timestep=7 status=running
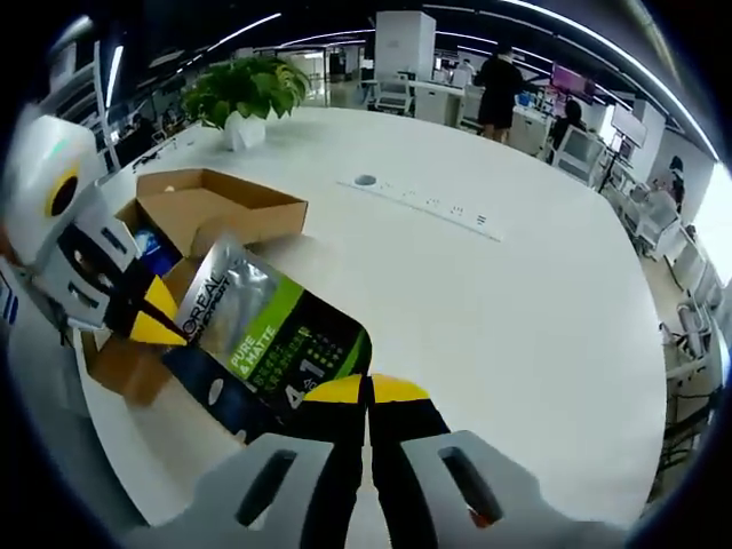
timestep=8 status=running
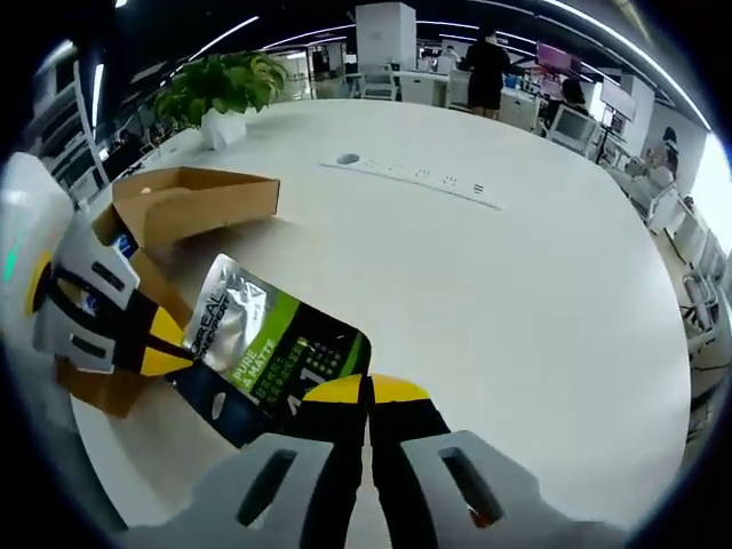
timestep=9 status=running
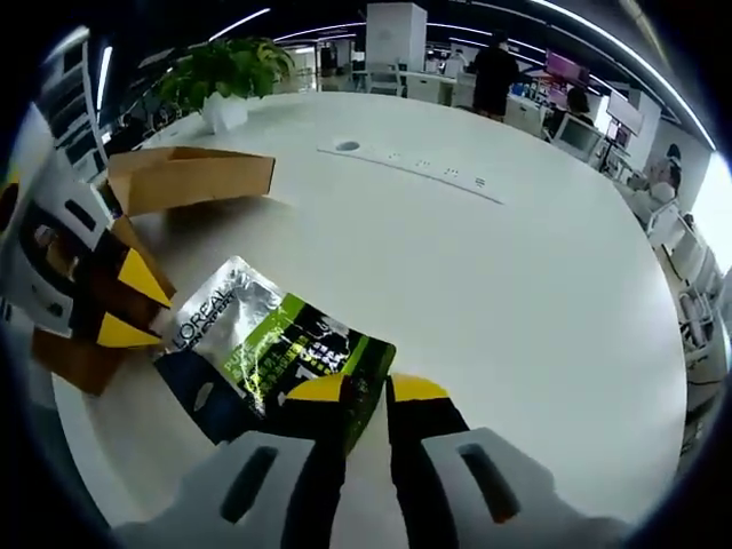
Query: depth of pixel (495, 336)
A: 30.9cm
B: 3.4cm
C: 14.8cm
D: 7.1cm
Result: C
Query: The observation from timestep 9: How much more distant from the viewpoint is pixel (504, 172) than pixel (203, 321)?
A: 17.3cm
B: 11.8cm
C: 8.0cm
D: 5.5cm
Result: A
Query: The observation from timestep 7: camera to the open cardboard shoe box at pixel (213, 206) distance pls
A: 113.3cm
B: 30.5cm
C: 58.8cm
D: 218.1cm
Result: B
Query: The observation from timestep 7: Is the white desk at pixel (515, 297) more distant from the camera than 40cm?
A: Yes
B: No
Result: B
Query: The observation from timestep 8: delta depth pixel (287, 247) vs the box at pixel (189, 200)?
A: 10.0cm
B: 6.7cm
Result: A
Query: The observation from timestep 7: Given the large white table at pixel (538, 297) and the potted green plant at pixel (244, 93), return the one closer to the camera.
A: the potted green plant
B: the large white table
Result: B
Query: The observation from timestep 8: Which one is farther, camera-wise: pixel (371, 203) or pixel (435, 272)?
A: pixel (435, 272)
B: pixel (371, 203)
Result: B
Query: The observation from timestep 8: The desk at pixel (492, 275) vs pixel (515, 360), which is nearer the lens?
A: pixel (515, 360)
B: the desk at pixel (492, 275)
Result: A
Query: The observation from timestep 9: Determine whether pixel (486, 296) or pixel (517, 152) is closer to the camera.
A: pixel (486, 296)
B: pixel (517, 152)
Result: A
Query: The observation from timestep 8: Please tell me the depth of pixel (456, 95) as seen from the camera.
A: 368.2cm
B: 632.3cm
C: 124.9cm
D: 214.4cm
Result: D
